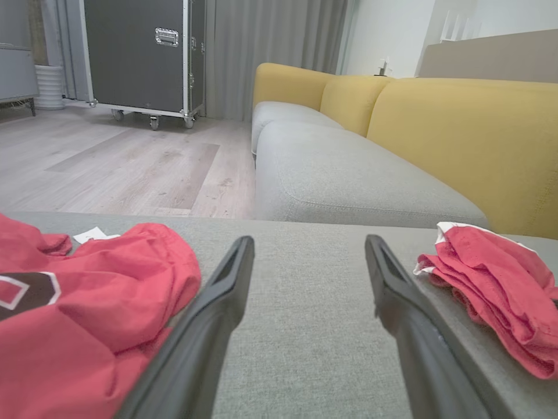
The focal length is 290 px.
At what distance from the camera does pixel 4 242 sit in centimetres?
21.3

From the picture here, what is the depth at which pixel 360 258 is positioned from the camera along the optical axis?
0.321m

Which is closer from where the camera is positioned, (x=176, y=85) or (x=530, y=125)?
(x=530, y=125)

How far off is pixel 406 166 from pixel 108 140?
74.29 inches

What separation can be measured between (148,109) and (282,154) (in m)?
1.873

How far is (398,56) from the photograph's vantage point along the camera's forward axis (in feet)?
6.240

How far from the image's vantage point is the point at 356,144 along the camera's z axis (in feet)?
3.780

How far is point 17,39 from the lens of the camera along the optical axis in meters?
2.450

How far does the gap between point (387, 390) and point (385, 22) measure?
8.520 ft

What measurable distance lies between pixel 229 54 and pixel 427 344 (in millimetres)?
3610

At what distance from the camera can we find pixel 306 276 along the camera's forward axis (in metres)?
0.278

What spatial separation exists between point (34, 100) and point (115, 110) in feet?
2.125

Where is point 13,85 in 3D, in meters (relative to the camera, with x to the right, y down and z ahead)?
(-1.796, -0.837, 2.043)

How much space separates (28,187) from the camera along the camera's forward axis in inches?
48.05

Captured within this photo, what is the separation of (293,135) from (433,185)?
22.02 inches

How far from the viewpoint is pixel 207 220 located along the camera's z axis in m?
0.391

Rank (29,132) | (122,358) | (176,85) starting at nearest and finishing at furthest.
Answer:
1. (122,358)
2. (29,132)
3. (176,85)

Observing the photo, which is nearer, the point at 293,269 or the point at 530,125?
the point at 293,269

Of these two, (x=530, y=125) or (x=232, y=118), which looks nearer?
(x=530, y=125)

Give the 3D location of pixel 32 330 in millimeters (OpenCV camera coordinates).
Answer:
(-108, 53, 128)

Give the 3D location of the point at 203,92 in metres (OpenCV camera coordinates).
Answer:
(-0.790, -1.242, 3.156)

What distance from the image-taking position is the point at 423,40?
160.9cm

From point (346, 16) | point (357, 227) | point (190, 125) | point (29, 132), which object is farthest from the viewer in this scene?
point (346, 16)
